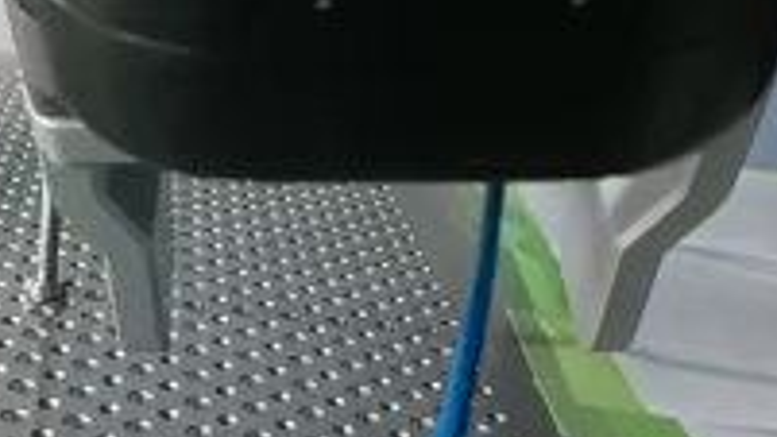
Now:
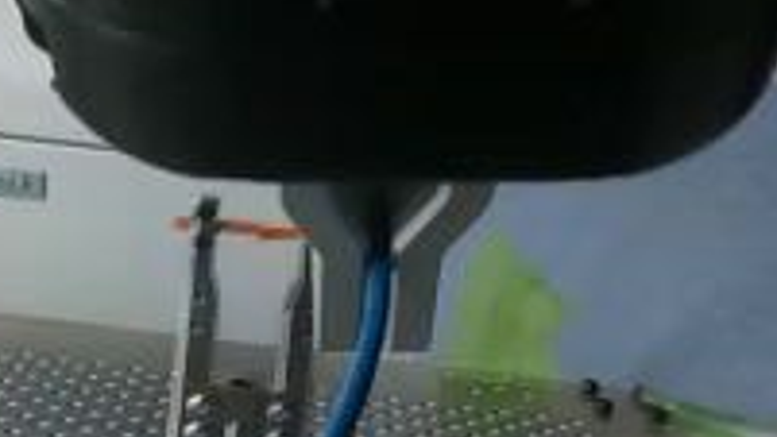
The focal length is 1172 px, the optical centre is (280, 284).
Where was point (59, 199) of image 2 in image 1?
out of view
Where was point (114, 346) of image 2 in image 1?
out of view
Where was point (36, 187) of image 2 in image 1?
out of view
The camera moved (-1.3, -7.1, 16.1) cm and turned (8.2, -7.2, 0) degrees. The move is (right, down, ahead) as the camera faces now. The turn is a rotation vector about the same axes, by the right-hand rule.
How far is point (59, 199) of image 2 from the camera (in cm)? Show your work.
In image 1: out of view, so can't triangulate
Depth by eye ~ 114.0 cm
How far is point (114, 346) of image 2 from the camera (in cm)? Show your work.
In image 1: out of view, so can't triangulate
Depth by eye ~ 66.5 cm
